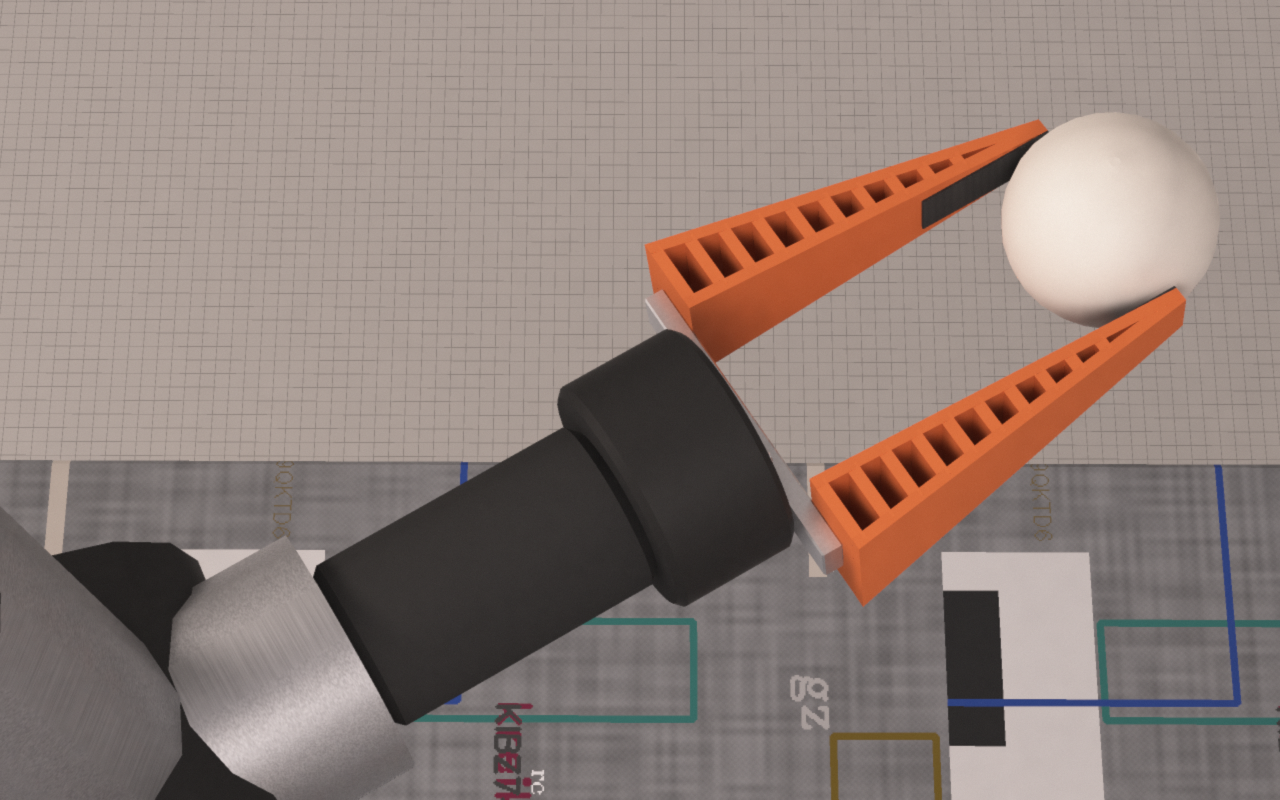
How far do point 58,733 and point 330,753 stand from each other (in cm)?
8.6

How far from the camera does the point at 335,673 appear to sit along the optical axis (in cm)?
67.1

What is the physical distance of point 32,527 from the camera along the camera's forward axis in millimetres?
991

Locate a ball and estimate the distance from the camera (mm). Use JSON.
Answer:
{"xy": [1109, 217], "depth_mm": 714}

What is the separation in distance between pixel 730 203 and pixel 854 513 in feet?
3.374

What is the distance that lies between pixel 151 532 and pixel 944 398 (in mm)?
777

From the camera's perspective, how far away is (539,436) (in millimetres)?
1671

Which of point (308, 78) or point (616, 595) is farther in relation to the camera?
point (308, 78)

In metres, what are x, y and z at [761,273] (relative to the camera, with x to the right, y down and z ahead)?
(0.031, -0.033, 0.727)

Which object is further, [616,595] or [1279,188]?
[1279,188]

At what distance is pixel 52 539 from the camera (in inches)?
38.96

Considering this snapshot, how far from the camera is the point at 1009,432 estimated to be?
0.701 meters

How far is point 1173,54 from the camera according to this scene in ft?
5.812

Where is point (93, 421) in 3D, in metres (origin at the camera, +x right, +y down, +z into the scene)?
(-0.325, 0.013, 1.674)

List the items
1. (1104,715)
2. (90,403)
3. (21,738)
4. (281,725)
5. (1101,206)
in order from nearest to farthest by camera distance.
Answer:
(21,738)
(281,725)
(1101,206)
(1104,715)
(90,403)

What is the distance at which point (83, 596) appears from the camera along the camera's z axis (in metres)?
0.629

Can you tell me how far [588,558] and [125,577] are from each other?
0.368 ft

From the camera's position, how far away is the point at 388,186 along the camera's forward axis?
1.734 metres
